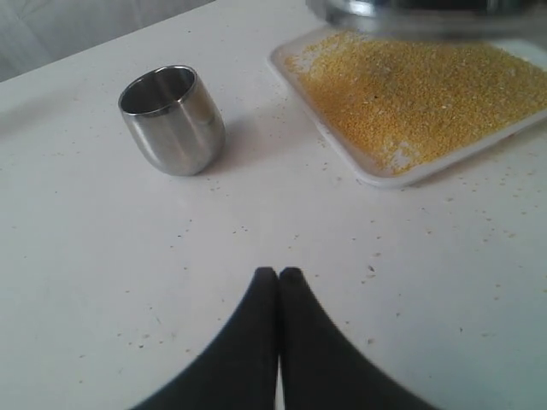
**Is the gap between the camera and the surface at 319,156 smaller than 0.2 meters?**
No.

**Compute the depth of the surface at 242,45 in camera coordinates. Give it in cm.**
52.0 centimeters.

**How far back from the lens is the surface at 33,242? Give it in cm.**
36.5 centimeters.

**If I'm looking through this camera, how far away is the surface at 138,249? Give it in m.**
0.327 meters.

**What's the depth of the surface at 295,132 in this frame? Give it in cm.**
37.6 centimeters.

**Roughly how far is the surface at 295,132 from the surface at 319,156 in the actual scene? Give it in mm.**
42 millimeters.

